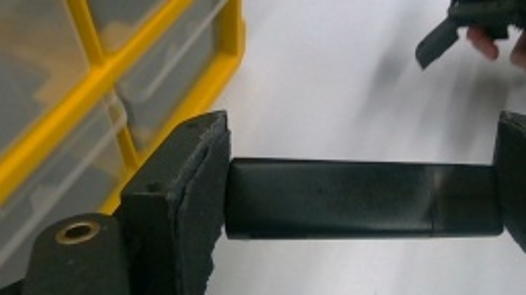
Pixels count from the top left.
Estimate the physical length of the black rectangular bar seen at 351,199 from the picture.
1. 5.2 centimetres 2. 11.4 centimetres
1
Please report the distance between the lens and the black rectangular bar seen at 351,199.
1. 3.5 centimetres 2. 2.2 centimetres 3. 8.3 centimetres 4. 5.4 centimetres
3
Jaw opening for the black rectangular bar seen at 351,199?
1.4 centimetres
